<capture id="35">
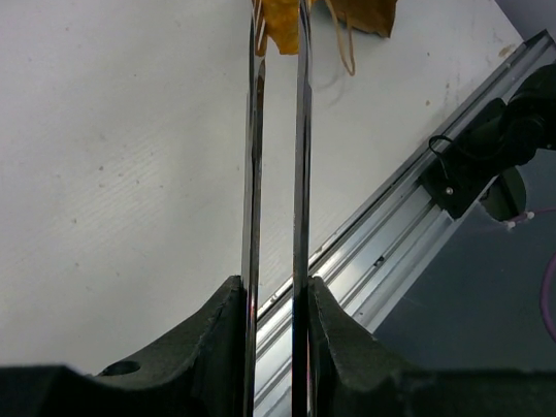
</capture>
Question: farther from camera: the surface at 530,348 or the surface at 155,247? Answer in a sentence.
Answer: Between the surface at 530,348 and the surface at 155,247, the more distant from the lens is the surface at 530,348.

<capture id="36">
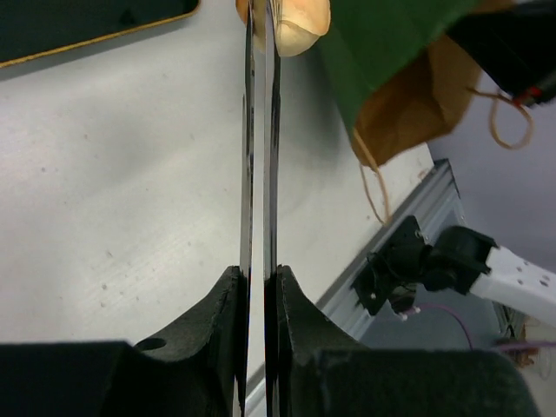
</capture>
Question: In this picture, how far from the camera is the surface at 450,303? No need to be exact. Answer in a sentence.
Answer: The surface at 450,303 is at a depth of 28 in.

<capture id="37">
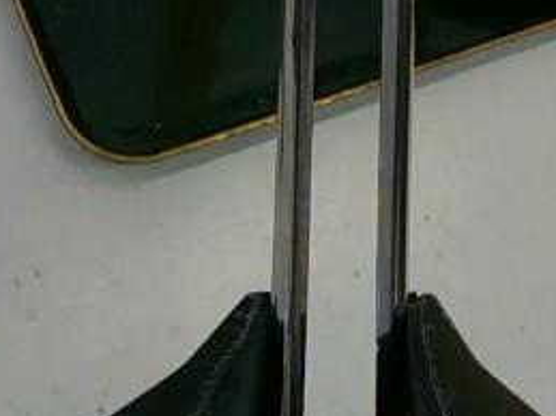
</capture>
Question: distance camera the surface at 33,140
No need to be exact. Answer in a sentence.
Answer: The surface at 33,140 sits 14 in from the camera.

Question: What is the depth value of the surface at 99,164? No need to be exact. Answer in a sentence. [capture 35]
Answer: The estimated depth of the surface at 99,164 from the camera is 14 in.

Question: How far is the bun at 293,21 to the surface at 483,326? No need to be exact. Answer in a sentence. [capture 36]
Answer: The real-world distance between the bun at 293,21 and the surface at 483,326 is approximately 35 in.

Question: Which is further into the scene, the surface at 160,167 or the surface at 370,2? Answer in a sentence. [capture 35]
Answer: Given the surface at 160,167 and the surface at 370,2, the farther one from the lens is the surface at 370,2.

